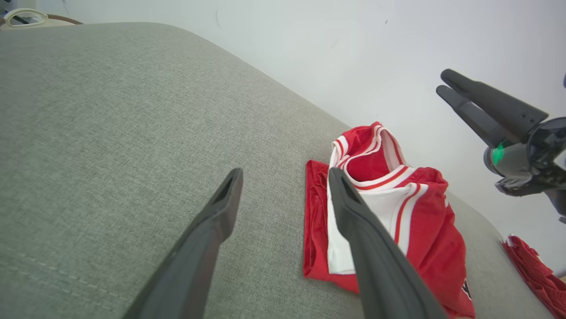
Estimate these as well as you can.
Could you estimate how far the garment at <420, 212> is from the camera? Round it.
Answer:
Around 0.19 m.
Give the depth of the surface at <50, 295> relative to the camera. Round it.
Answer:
0.10 m, roughly.
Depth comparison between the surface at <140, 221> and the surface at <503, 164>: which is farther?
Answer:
It's the surface at <503, 164>.
